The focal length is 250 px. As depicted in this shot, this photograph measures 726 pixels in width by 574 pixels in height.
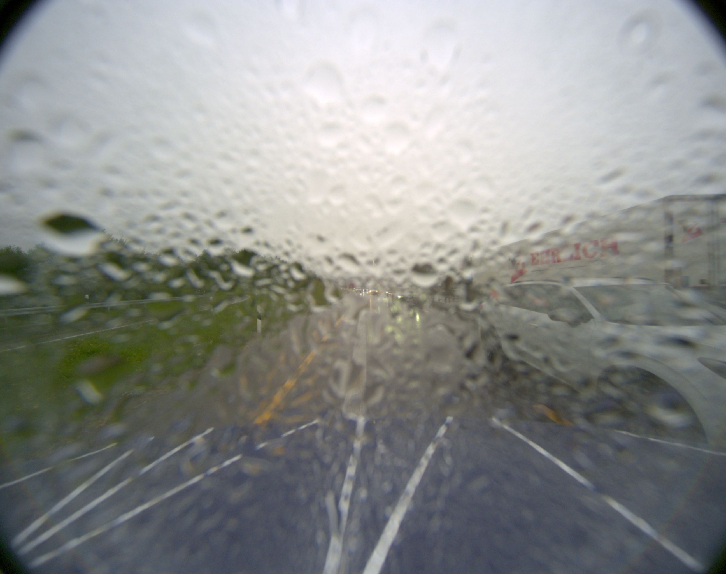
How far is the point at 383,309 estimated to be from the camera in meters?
19.4

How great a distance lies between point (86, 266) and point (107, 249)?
17.5ft

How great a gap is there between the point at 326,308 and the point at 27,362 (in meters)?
16.0

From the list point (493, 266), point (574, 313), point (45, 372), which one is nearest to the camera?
point (574, 313)

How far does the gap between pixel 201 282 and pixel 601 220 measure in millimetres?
82264

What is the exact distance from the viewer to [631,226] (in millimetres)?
8415

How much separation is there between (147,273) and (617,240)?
38792mm

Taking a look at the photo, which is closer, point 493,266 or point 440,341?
point 440,341

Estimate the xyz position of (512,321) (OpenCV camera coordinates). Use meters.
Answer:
(2.28, 0.49, 3.92)

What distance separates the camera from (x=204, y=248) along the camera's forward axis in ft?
257

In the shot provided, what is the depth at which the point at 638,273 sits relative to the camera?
8.22m

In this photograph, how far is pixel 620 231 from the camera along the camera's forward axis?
28.7 feet

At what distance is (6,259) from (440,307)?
29.6m

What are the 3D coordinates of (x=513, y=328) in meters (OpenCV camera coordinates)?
(2.39, 0.62, 4.10)

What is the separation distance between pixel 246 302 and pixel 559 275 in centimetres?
2546

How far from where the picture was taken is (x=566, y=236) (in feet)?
36.5

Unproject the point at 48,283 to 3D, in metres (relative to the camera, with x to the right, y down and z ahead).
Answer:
(-21.81, -0.42, 17.59)

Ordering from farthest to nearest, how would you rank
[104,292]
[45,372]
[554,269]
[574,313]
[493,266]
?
1. [104,292]
2. [493,266]
3. [554,269]
4. [45,372]
5. [574,313]

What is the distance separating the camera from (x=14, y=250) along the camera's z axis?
17.9 meters

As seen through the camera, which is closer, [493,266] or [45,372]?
[45,372]

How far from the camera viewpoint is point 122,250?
80.5ft

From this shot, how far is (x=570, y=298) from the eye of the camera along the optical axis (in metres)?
3.84

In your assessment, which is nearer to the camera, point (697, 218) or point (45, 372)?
point (45, 372)
